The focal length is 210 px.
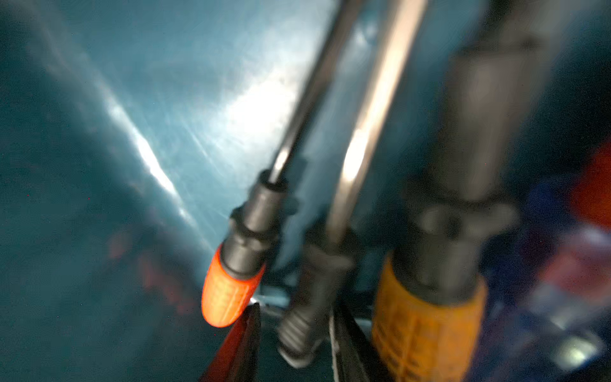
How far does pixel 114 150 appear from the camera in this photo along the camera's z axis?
0.074 metres

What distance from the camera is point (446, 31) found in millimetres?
50

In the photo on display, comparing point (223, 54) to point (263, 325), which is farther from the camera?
point (263, 325)

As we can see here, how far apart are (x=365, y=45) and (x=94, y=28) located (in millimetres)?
75

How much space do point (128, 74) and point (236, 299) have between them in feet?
0.272

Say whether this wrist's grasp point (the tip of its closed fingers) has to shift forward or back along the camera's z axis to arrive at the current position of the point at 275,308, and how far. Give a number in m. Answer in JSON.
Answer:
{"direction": "forward", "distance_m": 0.023}

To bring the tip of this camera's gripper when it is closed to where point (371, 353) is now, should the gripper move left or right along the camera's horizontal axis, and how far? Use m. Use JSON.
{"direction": "right", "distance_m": 0.023}

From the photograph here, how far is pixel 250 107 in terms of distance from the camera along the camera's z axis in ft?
0.213

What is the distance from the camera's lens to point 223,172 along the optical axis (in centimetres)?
7.7

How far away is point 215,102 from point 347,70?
0.130ft

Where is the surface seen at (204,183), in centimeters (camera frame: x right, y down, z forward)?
(-3.5, -0.4, 8.0)

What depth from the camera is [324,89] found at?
59mm

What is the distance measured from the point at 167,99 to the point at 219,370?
7.9cm

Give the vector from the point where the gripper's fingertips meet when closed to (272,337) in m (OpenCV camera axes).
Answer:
(-0.013, 0.018, 0.014)

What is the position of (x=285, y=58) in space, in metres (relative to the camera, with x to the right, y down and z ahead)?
(-0.003, -0.034, 0.057)

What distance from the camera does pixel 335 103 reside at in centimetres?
6.0

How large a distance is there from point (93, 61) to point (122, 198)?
42 mm

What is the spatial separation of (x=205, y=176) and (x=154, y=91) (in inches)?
1.14

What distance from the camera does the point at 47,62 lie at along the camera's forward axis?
0.197 ft

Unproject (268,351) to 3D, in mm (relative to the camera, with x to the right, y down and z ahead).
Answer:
(-14, 72, 105)

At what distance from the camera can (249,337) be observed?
0.251 ft

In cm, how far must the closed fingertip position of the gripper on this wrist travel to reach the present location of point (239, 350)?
3.2

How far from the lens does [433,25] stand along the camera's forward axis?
0.050 metres
